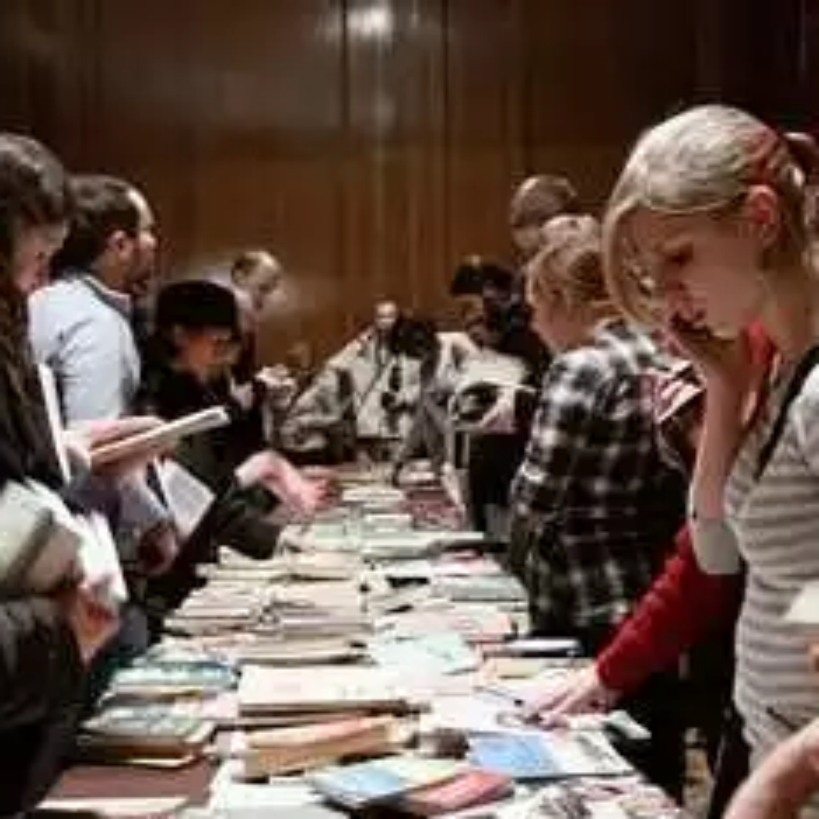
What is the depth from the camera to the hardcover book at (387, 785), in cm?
250.8
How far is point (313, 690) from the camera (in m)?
3.025
